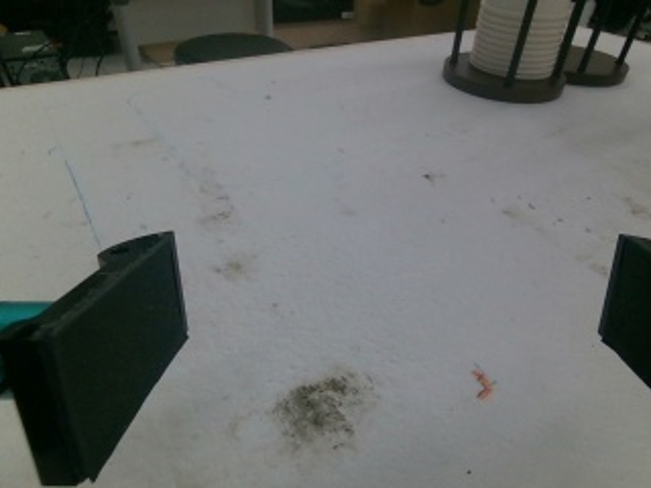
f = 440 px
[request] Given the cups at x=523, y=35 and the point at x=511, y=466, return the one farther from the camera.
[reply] The cups at x=523, y=35
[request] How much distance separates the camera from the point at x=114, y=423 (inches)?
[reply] 2.8in
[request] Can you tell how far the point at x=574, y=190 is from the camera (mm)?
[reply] 248mm
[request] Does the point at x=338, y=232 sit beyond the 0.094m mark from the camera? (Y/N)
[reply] Y
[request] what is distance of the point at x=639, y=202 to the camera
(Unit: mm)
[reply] 239mm
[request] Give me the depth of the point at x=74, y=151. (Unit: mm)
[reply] 263mm
